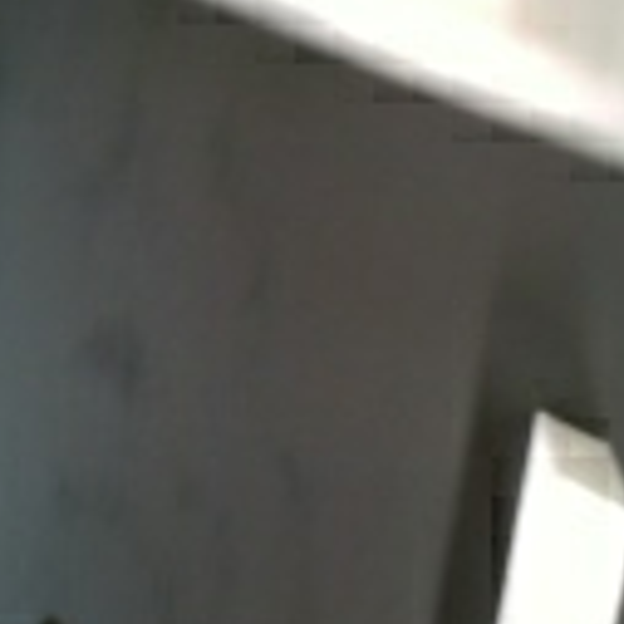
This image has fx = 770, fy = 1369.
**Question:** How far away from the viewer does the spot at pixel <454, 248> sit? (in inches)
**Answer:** approximately 8.9 in

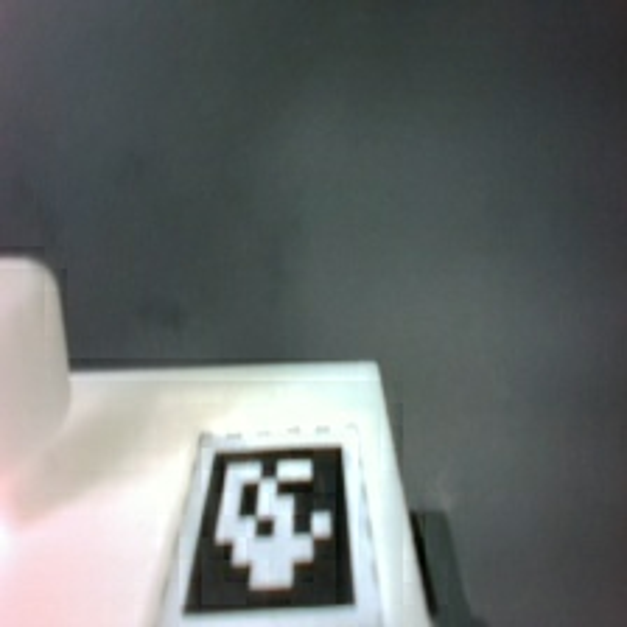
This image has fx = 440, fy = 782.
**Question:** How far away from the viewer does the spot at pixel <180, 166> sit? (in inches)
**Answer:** approximately 5.5 in

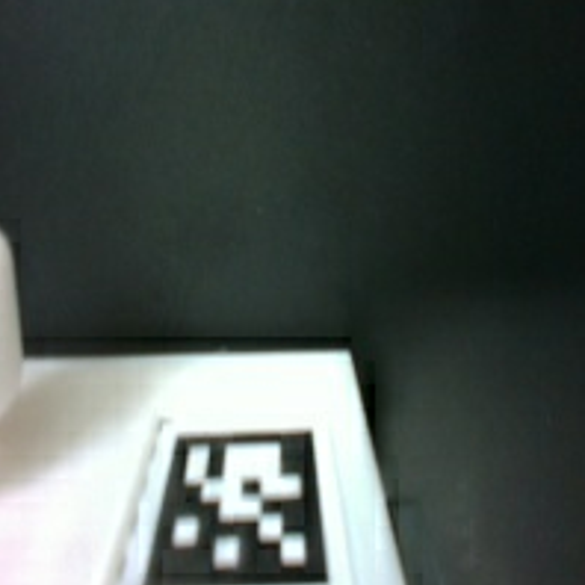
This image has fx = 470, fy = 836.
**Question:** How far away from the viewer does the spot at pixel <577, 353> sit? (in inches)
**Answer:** approximately 3.7 in

